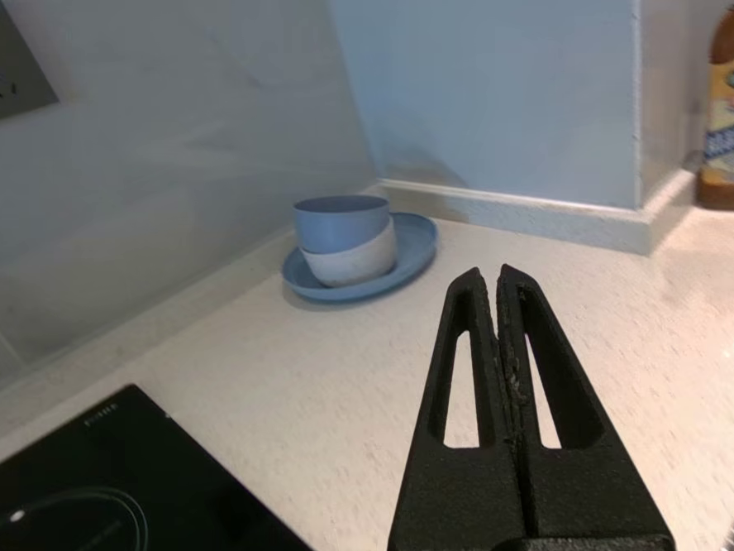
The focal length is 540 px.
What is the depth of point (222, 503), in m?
0.38
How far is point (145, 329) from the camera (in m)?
0.61
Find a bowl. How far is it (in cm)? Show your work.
Location: (340, 222)
Endpoints: (295, 228), (390, 219)
Size in pixels = sqrt((390 - 295)^2 + (228 - 219)^2) = 95 px
Actual size ≈ 10.2 cm
Depth = focal length * actual size / size in pixels = 540 * 10.2 / 95 = 58.0 cm
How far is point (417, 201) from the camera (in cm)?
75.4
